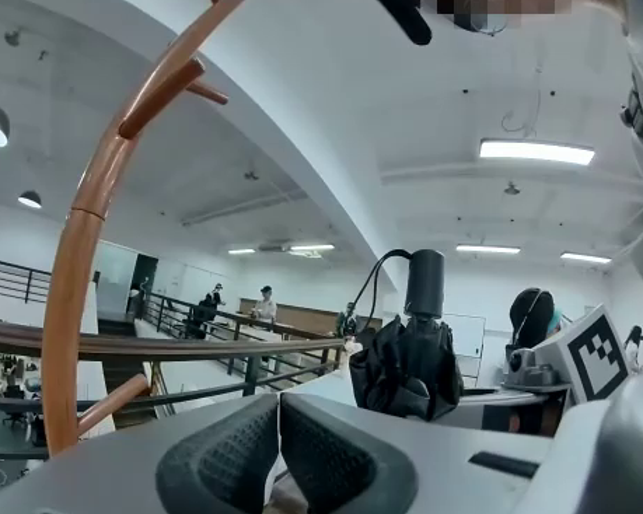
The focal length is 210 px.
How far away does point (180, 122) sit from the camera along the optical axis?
2.322 metres

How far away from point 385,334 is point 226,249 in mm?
6460

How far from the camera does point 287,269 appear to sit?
5.934m

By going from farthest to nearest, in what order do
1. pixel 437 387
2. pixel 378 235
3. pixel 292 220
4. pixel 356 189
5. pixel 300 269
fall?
pixel 300 269
pixel 292 220
pixel 378 235
pixel 356 189
pixel 437 387

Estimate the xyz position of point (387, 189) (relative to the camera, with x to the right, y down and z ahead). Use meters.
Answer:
(1.089, -1.108, 3.515)

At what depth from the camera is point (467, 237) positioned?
440.2 centimetres

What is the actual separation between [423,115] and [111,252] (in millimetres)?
6979

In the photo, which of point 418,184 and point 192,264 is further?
point 192,264

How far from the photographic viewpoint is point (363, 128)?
2.531 metres

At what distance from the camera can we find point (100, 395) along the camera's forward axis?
1.627 m

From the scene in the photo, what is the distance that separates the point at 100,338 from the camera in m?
0.392

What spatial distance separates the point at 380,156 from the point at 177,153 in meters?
3.117

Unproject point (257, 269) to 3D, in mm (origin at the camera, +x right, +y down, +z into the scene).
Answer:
(-1865, 343, 5980)

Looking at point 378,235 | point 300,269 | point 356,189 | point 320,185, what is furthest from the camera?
point 300,269

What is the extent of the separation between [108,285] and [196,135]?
4663mm

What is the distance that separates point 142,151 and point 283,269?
438.2 centimetres

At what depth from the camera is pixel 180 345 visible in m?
0.611

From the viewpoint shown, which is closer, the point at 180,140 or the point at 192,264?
the point at 180,140

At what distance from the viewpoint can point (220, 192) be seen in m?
3.967

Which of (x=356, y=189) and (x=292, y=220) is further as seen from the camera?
(x=292, y=220)

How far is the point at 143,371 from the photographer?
3276 mm

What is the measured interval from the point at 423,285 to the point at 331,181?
167.6 centimetres

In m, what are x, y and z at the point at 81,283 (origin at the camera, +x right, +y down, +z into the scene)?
(-0.185, 0.013, 0.101)
